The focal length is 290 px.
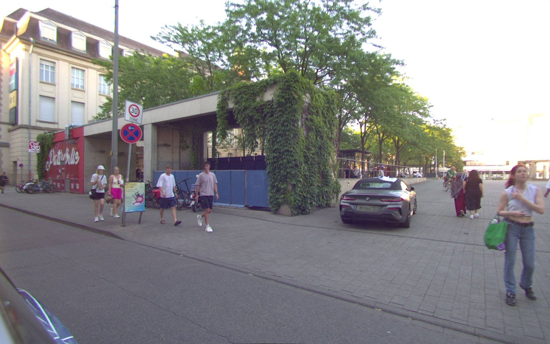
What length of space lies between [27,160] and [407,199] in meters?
42.8

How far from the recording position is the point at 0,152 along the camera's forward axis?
36.9 metres

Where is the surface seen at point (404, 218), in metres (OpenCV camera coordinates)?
(3.45, 1.19, 7.39)

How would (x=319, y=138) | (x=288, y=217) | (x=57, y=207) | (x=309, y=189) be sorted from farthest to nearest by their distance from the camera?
(x=57, y=207), (x=319, y=138), (x=309, y=189), (x=288, y=217)

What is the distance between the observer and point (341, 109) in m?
14.4

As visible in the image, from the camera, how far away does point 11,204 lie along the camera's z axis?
15.6 m

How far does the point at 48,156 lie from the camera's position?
2611cm

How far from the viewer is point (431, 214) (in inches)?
404

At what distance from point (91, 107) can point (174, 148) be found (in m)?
30.8

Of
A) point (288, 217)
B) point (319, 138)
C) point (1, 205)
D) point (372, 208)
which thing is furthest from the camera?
point (1, 205)

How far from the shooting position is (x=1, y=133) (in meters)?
37.0

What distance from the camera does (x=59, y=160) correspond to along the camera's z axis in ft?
80.4

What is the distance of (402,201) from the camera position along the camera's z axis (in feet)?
23.7

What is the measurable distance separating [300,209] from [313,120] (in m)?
3.46

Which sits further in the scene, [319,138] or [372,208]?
[319,138]

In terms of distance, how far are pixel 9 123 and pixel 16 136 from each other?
4.14 metres

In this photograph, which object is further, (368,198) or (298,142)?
(298,142)

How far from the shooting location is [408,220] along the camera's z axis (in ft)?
24.5

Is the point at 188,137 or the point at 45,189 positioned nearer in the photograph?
the point at 188,137

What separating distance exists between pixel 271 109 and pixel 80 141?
1811 cm

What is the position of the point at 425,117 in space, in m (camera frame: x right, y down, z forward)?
(20.13, -6.72, 37.22)

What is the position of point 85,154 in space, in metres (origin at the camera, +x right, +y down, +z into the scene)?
(-13.85, -1.23, 21.38)

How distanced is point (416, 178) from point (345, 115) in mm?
18513
